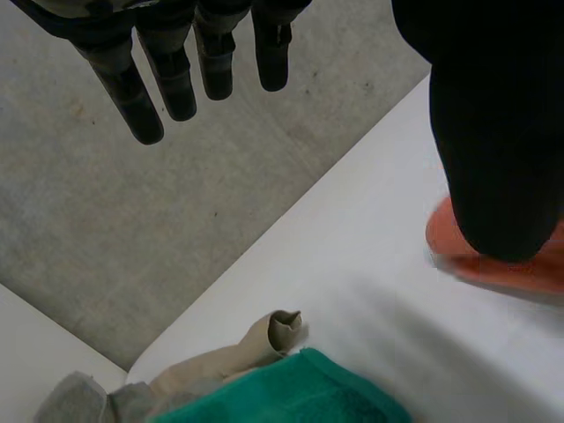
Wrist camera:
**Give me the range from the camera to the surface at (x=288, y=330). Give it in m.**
0.346 m from the camera.

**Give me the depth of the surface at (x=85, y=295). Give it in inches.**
That's 26.3 in.

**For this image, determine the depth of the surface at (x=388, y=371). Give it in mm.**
The surface at (x=388, y=371) sits about 265 mm away.

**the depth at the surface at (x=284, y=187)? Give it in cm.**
The depth is 73.2 cm.

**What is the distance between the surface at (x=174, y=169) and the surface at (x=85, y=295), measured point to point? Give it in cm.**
About 30.1 cm apart.

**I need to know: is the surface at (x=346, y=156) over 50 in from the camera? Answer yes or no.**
No

